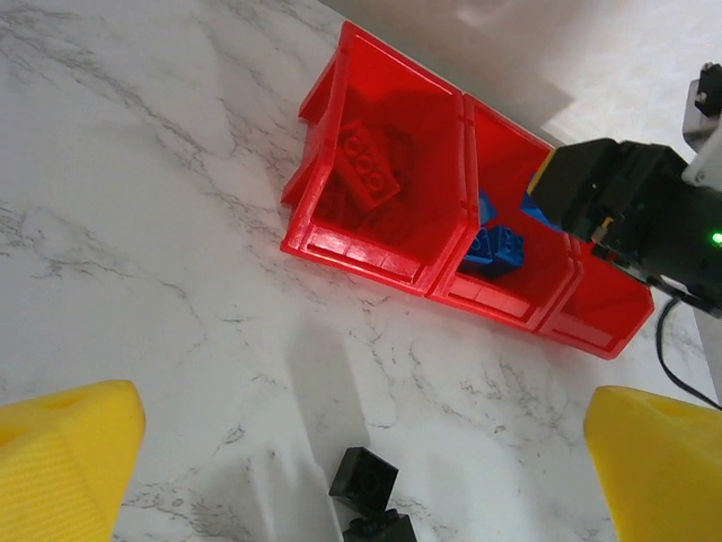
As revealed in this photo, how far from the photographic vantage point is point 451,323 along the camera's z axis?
38.9 centimetres

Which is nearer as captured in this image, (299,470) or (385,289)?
(299,470)

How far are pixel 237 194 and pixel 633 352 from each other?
0.490 metres

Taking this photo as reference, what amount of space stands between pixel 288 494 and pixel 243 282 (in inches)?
5.42

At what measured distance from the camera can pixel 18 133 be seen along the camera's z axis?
263 millimetres

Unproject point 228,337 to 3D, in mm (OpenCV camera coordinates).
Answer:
(-85, 44, 285)

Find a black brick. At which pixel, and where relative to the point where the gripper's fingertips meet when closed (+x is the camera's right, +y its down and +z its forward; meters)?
(363, 477), offset (0.002, 0.099, 0.178)

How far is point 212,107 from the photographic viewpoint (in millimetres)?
342

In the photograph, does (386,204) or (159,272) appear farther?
(386,204)

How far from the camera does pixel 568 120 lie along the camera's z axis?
0.606 meters

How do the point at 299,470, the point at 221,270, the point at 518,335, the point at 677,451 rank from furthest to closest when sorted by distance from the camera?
the point at 518,335 → the point at 221,270 → the point at 299,470 → the point at 677,451

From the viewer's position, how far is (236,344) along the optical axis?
0.285m

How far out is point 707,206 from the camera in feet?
0.751

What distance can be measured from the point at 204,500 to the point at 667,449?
0.242 metres

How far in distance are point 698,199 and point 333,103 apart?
8.76 inches

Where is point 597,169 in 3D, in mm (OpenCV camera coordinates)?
(143, -60, 264)

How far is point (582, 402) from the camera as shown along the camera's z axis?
443mm

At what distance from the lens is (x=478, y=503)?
336 millimetres
